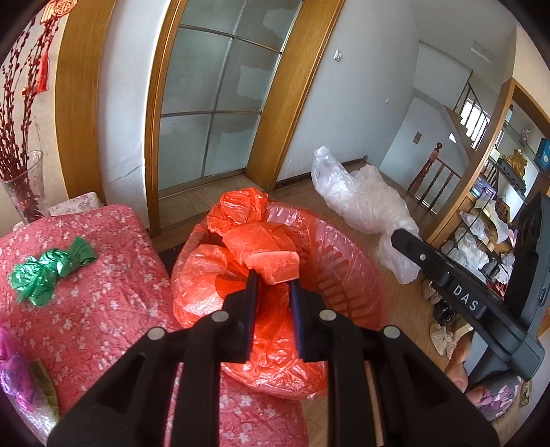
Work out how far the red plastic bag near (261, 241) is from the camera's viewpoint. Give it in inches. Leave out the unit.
4.9

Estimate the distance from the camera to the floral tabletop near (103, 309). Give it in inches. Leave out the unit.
5.7

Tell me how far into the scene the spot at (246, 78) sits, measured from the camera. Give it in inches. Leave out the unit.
44.8

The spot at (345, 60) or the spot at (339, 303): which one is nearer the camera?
spot at (339, 303)

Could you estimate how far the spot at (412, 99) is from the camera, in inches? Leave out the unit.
139.1

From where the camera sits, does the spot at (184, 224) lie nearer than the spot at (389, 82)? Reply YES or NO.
YES.

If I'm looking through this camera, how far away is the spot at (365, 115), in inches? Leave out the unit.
87.7

